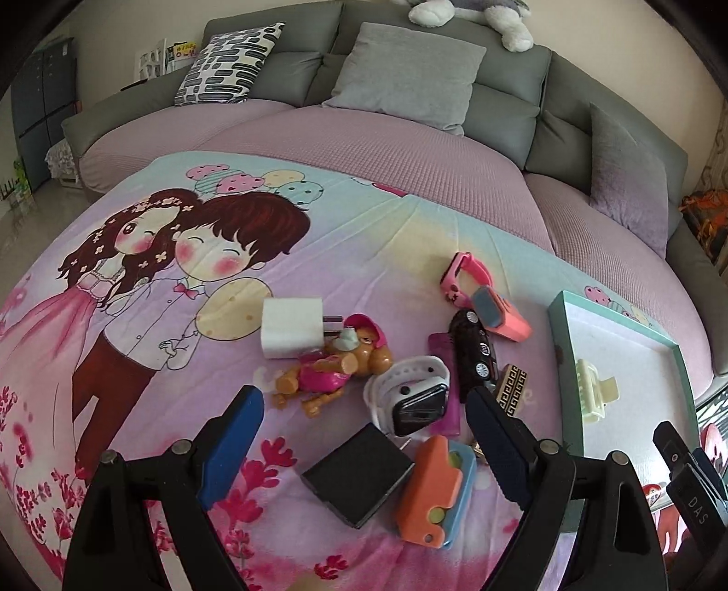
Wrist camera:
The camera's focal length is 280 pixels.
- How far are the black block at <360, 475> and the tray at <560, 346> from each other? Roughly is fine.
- approx 21 cm
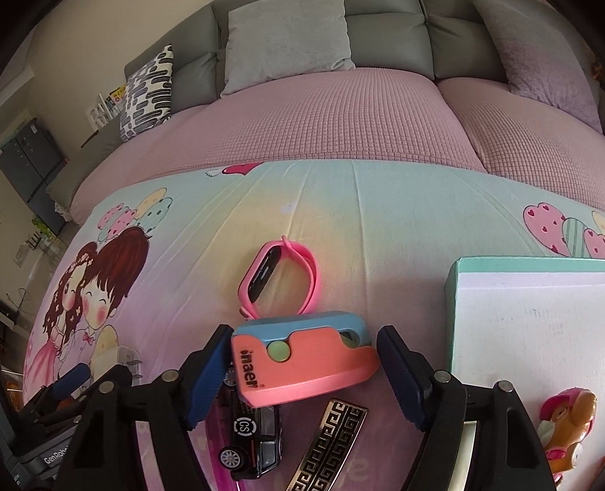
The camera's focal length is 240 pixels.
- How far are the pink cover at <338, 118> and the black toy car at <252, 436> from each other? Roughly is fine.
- approx 36 cm
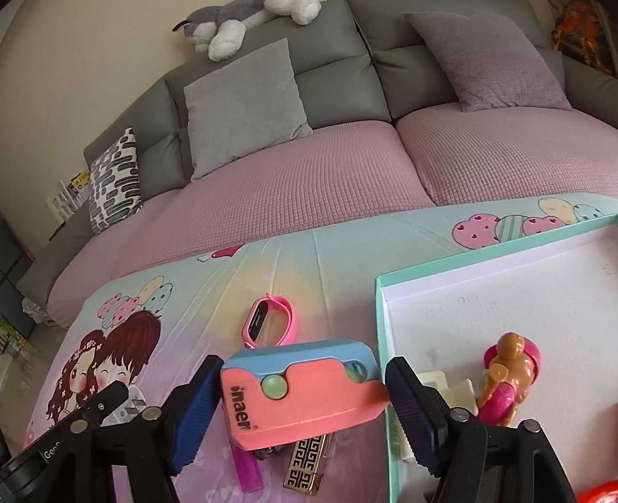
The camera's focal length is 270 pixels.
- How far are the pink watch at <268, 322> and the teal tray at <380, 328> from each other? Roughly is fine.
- approx 12 cm
